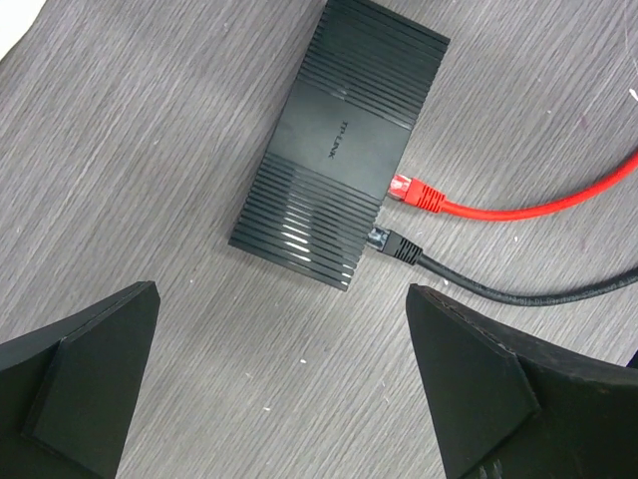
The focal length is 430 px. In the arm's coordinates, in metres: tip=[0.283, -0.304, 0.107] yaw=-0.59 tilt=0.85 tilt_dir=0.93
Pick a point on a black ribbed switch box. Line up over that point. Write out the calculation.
Black ribbed switch box: pixel (340, 137)
Spot straight below the gripper: (271, 269)
Offset right in the picture ≈ 0.033 m
Offset up in the picture ≈ 0.069 m
Picture right, in the arm's axes = (cos(yaw), sin(yaw)) = (cos(-0.59), sin(-0.59)) = (0.831, -0.556)
Picture up, in the arm's axes = (-sin(yaw), cos(yaw)) = (0.556, 0.831)
Move = offset right * picture right + offset up * picture up = 0.033 * (0.831, -0.556) + 0.069 * (0.556, 0.831) = (0.066, 0.039) m
Goal = tip + move = (0.283, -0.304) + (0.066, 0.039) = (0.349, -0.265) m
Distance to move = sqrt(0.066^2 + 0.039^2) = 0.077 m
Lined up before the move (within 0.02 m)? 0.077 >= 0.02, so no
